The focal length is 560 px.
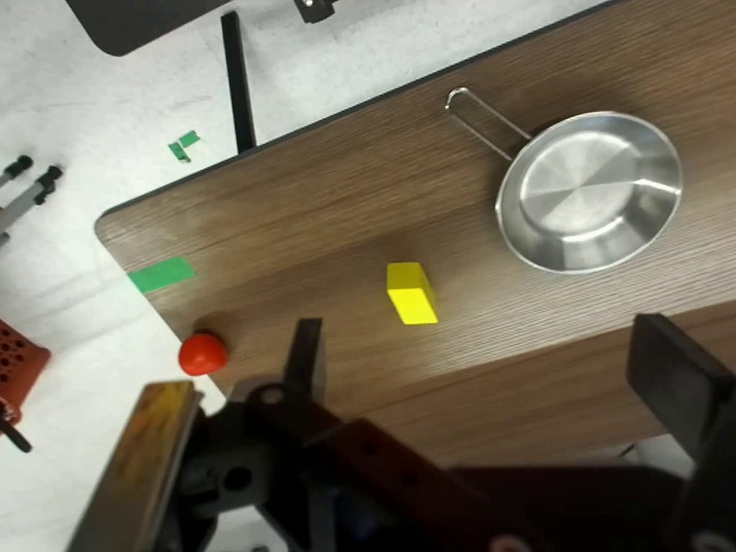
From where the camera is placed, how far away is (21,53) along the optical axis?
109.1cm

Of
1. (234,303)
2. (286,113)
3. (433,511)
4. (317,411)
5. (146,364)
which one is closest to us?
(433,511)

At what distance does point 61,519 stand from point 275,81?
1.732 m

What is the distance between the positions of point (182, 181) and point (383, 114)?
0.173 meters

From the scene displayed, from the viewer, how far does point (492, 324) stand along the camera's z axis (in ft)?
1.706

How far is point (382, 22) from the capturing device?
1026 millimetres

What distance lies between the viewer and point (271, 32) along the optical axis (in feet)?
3.430

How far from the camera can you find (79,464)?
5.839 ft

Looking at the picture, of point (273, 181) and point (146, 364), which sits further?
point (146, 364)

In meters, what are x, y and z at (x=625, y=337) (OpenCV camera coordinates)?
(0.238, 0.057, 0.517)

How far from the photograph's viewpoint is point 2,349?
141.4 centimetres

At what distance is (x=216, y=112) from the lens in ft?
3.725

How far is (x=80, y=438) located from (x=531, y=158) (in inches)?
67.69

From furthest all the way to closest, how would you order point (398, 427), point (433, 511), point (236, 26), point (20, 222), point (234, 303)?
point (20, 222), point (236, 26), point (398, 427), point (234, 303), point (433, 511)

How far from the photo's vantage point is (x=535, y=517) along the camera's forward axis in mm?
79

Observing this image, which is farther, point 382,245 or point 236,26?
point 236,26

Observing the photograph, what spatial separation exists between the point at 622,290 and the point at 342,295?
249 mm

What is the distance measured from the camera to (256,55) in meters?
1.069

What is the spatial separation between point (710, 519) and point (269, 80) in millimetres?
1123

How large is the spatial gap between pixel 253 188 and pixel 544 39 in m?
0.245

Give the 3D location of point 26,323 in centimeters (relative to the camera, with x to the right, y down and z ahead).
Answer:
(-88.2, 12.2, 147.0)

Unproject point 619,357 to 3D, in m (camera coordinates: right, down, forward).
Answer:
(0.238, 0.077, 0.528)

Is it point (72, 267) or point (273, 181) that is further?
point (72, 267)
